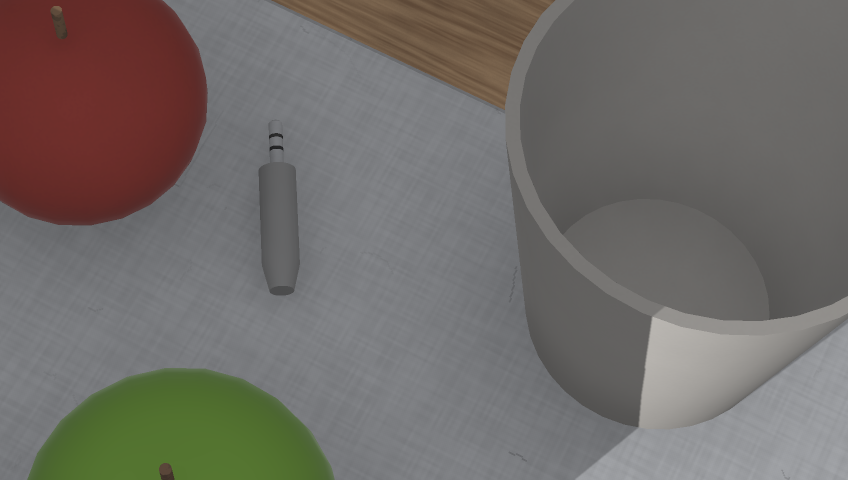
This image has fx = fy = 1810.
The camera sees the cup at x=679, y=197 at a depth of 459 mm.
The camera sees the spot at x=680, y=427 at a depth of 440 mm.
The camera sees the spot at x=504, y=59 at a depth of 1214 mm.
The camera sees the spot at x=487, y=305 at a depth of 451 mm.
